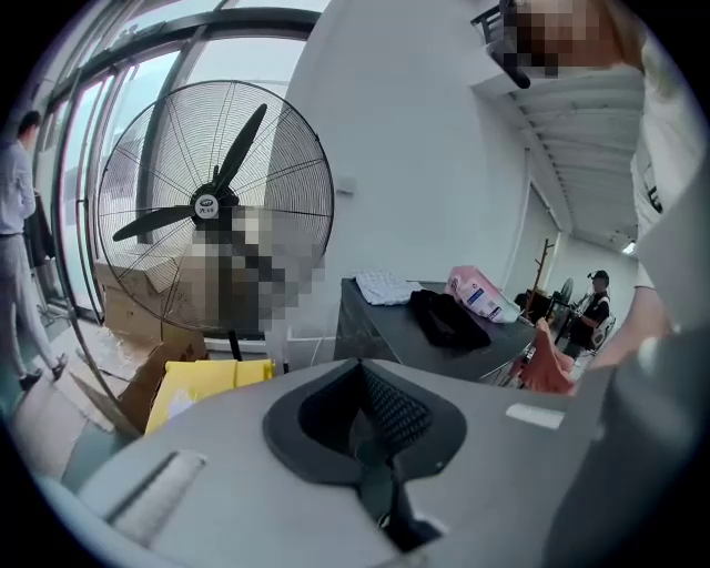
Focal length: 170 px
camera to the machine @ (377, 327) distance pls
Use cm. Answer in a sentence.
The picture puts the machine @ (377, 327) at a depth of 34.9 centimeters.
distance camera the large standing fan @ (212, 205)
Use cm. Answer in a sentence.
The camera is separated from the large standing fan @ (212, 205) by 31.3 centimeters.
Verify: point (307, 345) has smaller depth from the camera than point (509, 247). Write 1 for yes and 0 for no.
1
Point (266, 178) or point (384, 214), farther from camera? Answer in a sentence.
Of point (266, 178) and point (384, 214), the more remote from the camera is point (384, 214).
Can you estimate how far the large standing fan @ (212, 205) is from the machine @ (377, 327)? Use cm. Answer in a sentence.
Going straight from the machine @ (377, 327) to the large standing fan @ (212, 205) covers 49.3 centimeters.
Find the depth of point (318, 166). Use cm. Answer in a sentence.
From where the picture was taken, point (318, 166) is about 46.8 centimeters away.
What depth does the camera see point (418, 239) at? Use cm. Tell me briefly.
The camera sees point (418, 239) at a depth of 97.3 centimeters.
